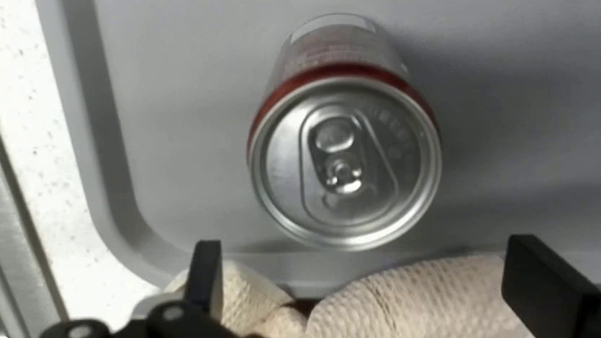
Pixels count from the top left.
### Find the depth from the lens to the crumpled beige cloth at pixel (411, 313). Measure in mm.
241 millimetres

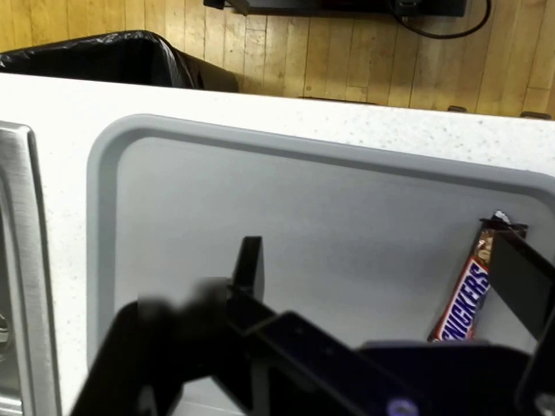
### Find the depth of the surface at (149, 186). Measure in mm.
380 millimetres

